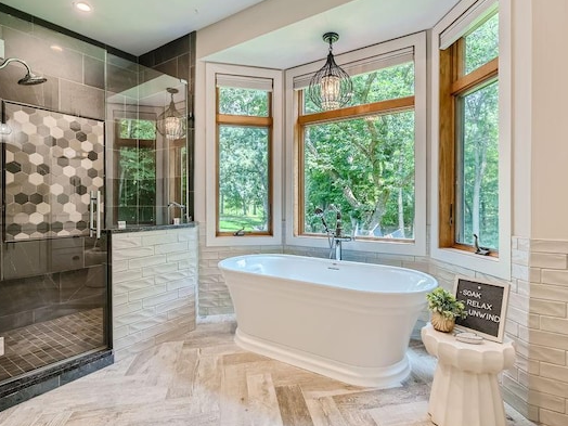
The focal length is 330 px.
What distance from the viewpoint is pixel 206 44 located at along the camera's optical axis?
3.32 m

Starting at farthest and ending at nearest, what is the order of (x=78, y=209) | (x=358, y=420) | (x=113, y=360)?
1. (x=78, y=209)
2. (x=113, y=360)
3. (x=358, y=420)

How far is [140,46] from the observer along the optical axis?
12.1 ft

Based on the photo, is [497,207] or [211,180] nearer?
[497,207]

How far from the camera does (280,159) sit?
3.52m

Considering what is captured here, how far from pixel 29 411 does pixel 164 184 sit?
6.85ft

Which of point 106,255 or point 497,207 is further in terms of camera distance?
point 106,255

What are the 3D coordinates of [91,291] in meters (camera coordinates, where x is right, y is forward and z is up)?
(-1.60, 2.81, -0.65)

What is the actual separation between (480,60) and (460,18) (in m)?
0.34

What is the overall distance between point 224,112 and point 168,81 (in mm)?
633

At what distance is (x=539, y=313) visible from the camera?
1.71 metres

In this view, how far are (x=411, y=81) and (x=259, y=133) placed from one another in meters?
1.61

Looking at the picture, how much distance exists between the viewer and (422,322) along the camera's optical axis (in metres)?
2.87

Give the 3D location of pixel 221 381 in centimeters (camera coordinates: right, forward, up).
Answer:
(-41, 222, -112)

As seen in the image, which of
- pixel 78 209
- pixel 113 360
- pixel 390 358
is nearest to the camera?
pixel 390 358

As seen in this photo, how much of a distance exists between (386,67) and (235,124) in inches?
63.6

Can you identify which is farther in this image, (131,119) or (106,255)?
(131,119)

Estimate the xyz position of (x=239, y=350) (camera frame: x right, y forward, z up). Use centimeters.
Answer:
(-36, 268, -111)

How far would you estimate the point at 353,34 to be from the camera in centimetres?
281

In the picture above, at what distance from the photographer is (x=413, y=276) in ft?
8.01

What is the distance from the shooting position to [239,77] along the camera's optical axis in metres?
3.47

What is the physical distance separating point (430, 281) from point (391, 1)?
204 centimetres

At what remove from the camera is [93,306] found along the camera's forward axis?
2753 millimetres
